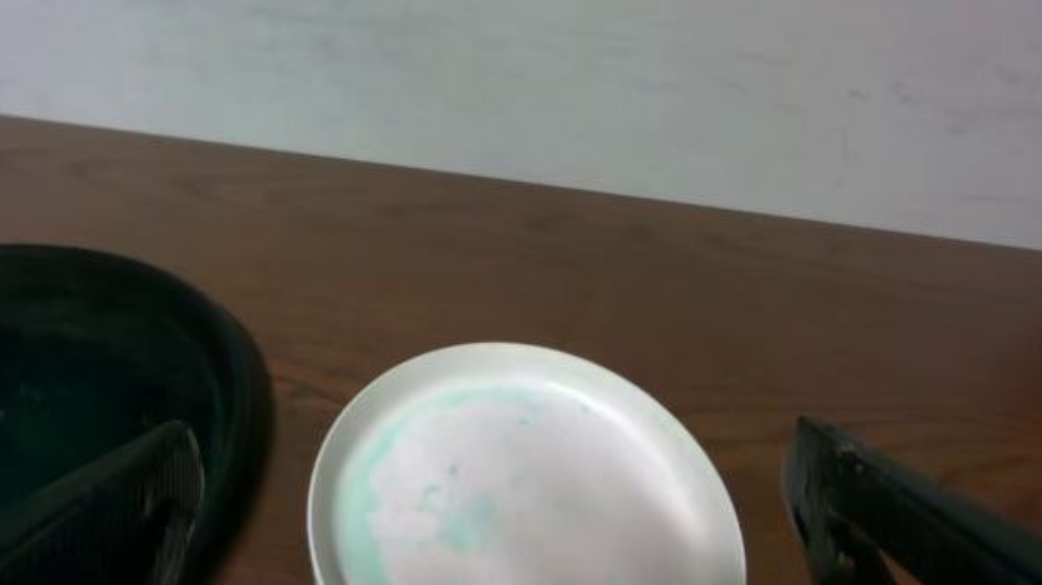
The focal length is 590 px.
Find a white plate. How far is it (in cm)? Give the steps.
Pixel: (509, 472)
Opposite edges: (316, 463), (709, 463)
Size in pixels = 709 - 316 = 393 px
True size ≈ 18.2 cm
Depth = focal length · true size / size in pixels = 590 · 18.2 / 393 = 27.3 cm
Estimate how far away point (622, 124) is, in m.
0.578
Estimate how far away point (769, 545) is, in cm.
27.6
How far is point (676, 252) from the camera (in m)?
0.516
